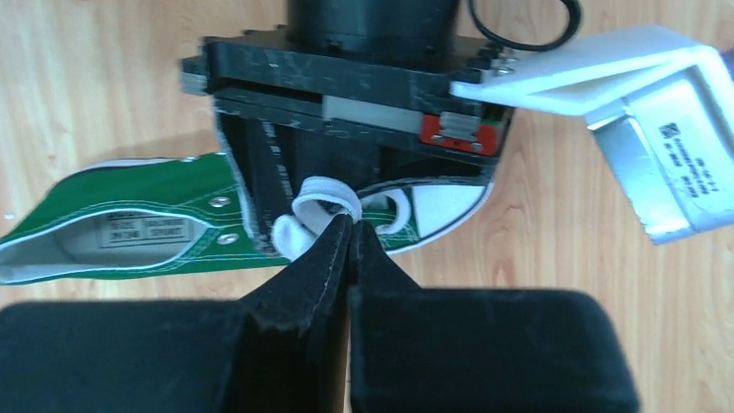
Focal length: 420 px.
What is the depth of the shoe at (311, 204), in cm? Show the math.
Real size ~ 24.2 cm
Edge pixels: (15, 227), (489, 191)
Size in the image = sqrt((489 - 15)**2 + (227 - 191)**2) = 475 px
Depth = focal length * real size / size in the image = 420 * 24.2 / 475 = 21.4 cm
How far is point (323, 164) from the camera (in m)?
0.154
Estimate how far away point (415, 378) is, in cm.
3.0
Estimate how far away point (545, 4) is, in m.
0.281
